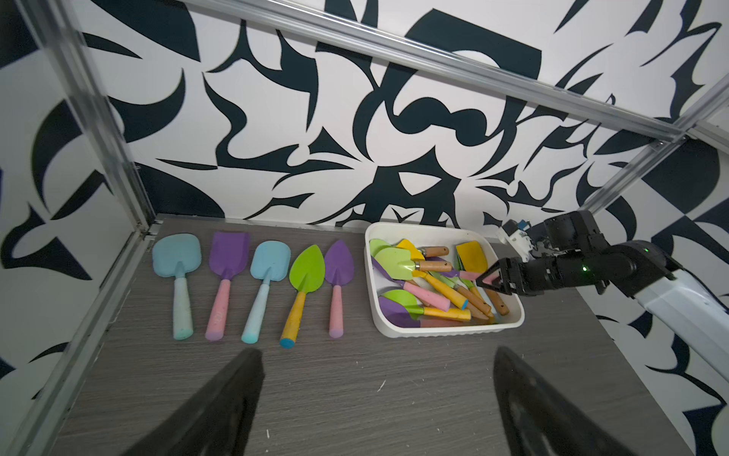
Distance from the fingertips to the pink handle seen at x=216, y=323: 42 cm.
